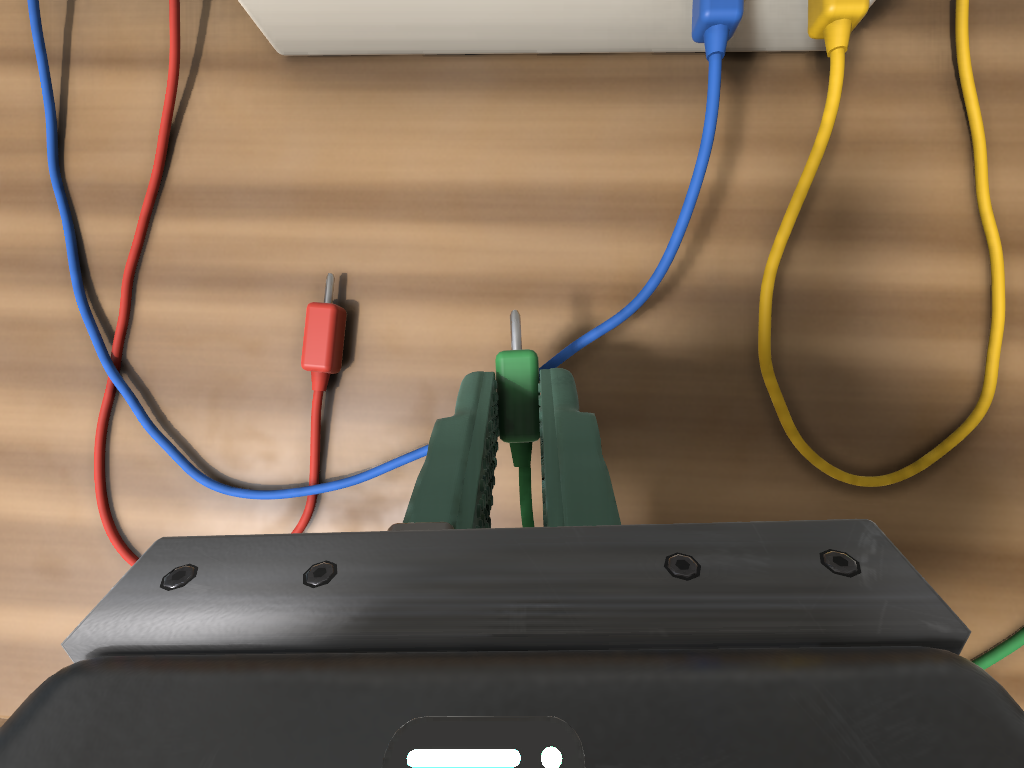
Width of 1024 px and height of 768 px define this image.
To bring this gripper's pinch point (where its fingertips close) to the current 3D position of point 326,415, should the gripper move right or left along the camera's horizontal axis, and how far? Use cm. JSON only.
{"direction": "left", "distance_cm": 8.6}

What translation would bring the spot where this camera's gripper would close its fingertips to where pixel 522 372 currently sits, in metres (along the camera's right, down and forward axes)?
(0.001, -0.008, -0.005)

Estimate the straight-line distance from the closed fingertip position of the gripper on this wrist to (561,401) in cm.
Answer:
2.8

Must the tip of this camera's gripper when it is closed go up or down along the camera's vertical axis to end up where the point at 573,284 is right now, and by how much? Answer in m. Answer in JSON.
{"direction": "up", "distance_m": 0.048}

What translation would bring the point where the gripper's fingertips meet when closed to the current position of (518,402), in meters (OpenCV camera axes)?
(0.000, 0.002, -0.006)

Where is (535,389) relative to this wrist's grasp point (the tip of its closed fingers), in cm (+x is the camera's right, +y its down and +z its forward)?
(0.5, -0.2, -0.5)

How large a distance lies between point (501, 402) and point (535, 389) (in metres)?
0.012

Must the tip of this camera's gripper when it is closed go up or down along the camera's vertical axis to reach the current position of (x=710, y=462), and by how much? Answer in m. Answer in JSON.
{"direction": "down", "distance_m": 0.029}

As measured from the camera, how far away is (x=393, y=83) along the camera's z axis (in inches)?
8.98

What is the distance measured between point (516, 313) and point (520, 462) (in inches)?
1.93

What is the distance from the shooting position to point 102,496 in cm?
22.6

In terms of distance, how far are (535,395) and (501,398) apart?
1.1 centimetres

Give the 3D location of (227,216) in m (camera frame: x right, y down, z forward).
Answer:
(-0.132, -0.078, 0.231)

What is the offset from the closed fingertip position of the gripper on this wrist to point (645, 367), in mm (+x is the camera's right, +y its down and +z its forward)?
(56, -11, 52)

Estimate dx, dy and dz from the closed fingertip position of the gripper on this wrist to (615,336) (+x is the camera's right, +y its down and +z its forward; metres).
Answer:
(0.043, -0.025, 0.054)

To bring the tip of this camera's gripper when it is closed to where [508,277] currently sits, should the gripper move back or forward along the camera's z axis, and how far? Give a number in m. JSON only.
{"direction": "forward", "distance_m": 0.057}

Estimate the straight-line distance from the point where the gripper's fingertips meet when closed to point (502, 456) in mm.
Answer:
61

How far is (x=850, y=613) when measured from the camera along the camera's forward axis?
0.196 ft

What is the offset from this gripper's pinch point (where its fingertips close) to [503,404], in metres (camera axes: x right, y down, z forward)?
(-0.005, 0.002, -0.005)

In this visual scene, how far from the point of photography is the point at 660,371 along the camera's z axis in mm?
216
